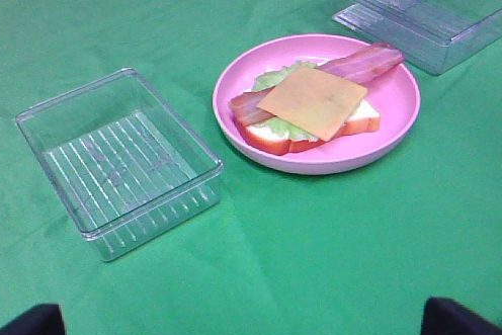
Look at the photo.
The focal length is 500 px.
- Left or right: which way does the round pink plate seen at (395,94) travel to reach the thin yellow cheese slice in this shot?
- left
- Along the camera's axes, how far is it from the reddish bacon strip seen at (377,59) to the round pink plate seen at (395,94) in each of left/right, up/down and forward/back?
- right 17 millimeters, down 40 millimeters, back 8 millimeters
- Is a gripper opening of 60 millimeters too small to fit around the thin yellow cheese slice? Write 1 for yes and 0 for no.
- 1
